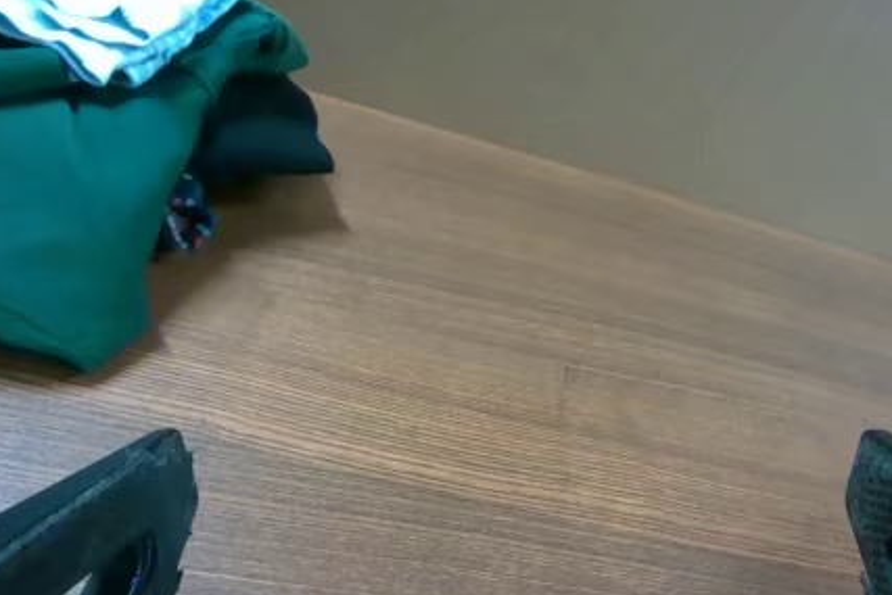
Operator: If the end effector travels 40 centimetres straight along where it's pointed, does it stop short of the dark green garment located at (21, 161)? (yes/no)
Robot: No.
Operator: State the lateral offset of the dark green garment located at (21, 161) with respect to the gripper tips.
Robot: Left 21.5 centimetres.
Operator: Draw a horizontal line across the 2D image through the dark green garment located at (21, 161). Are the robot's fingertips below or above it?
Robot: Below.
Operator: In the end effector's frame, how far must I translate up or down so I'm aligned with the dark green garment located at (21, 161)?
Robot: Down 2.9 centimetres.
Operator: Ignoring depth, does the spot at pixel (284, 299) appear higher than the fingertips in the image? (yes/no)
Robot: Yes.
